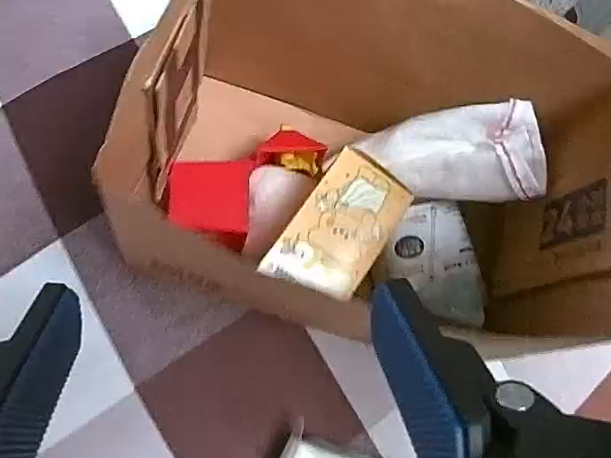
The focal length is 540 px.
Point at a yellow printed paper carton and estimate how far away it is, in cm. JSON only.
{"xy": [333, 232], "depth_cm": 25.5}
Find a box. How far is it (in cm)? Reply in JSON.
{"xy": [383, 51], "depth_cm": 28.4}
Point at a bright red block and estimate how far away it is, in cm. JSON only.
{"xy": [210, 197], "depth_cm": 28.8}
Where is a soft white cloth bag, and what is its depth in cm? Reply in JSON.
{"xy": [462, 153], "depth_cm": 28.1}
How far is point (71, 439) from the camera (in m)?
0.271
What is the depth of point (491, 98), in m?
0.285
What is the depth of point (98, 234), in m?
0.323
